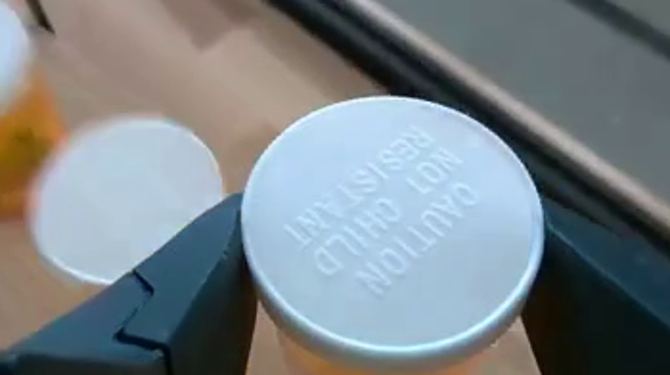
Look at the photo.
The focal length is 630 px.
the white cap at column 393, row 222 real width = 1.7 inches
